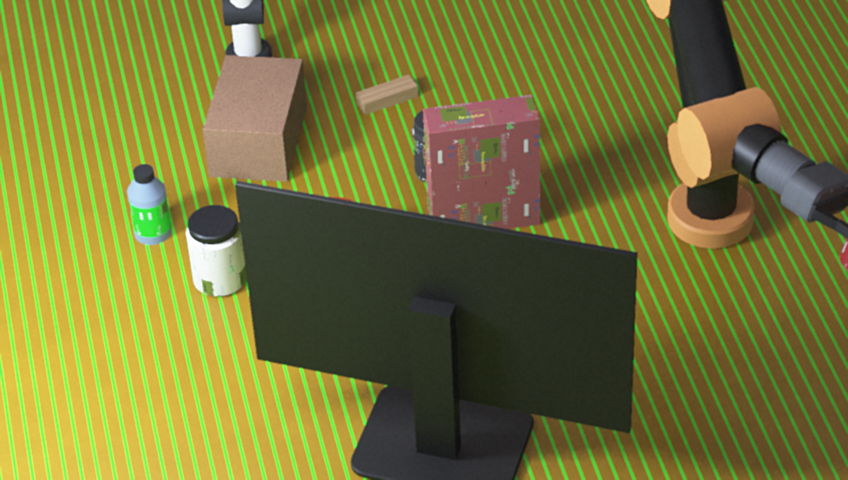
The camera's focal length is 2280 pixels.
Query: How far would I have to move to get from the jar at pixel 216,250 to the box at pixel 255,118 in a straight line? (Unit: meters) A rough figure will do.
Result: around 0.3 metres
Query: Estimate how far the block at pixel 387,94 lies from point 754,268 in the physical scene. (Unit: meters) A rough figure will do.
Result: around 0.7 metres
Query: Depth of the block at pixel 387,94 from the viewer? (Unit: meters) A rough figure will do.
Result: around 3.6 metres
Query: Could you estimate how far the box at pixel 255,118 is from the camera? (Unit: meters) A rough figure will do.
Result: around 3.4 metres
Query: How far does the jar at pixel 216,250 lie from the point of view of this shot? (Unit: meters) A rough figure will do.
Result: around 3.2 metres
